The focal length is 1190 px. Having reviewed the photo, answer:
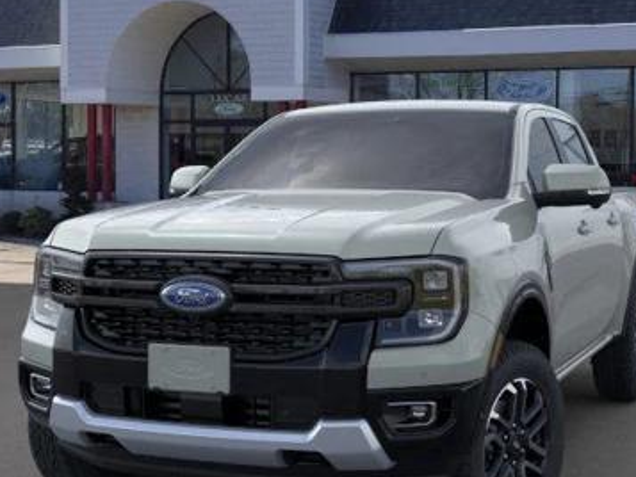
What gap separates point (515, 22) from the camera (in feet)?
73.9

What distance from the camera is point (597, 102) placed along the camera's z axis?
23.9 metres

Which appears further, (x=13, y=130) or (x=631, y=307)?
(x=13, y=130)

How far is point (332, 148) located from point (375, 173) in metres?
0.39

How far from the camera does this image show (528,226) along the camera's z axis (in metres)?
5.45

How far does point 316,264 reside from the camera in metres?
4.46

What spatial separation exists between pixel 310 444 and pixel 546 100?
2048 cm

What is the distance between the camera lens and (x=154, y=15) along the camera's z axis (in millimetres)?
25542

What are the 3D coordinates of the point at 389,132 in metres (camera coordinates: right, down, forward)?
(0.37, -0.55, 6.22)

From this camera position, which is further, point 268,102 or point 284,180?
point 268,102

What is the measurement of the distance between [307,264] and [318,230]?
0.18 metres

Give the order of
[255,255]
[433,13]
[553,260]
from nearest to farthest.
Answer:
[255,255] → [553,260] → [433,13]

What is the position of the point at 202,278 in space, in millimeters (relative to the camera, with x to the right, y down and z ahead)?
(-439, 151, 4550)

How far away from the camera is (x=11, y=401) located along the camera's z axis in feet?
26.7

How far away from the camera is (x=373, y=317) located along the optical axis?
4470 mm

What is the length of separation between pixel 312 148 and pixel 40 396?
6.70 ft

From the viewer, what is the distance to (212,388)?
4511 mm

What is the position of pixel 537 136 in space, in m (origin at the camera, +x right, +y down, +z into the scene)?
(1.19, -0.55, 6.42)

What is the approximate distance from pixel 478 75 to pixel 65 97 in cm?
897

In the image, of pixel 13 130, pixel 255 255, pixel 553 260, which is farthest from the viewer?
pixel 13 130

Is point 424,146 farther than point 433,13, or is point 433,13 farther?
point 433,13

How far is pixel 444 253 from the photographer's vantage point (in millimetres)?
4574

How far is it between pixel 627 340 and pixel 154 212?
3799mm
